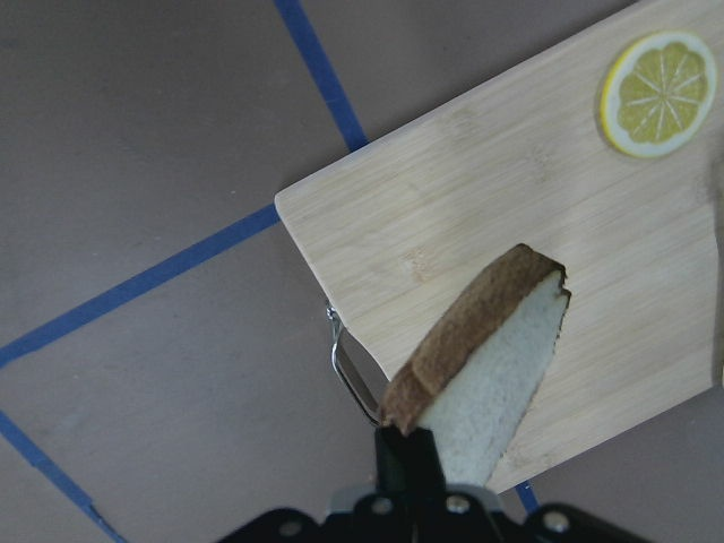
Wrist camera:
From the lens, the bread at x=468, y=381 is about 15.6 centimeters away.
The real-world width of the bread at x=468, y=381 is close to 4.1 centimeters.
